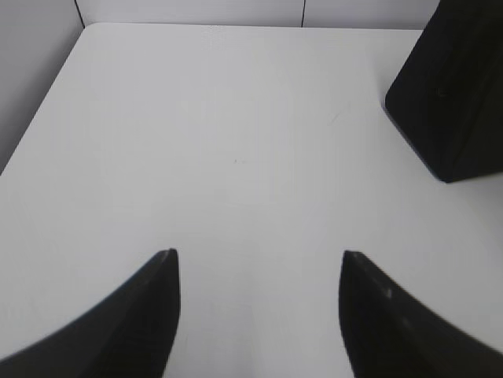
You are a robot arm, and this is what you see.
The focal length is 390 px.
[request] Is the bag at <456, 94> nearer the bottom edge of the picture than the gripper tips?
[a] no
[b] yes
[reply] a
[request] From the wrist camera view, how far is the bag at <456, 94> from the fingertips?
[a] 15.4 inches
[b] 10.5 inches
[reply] a
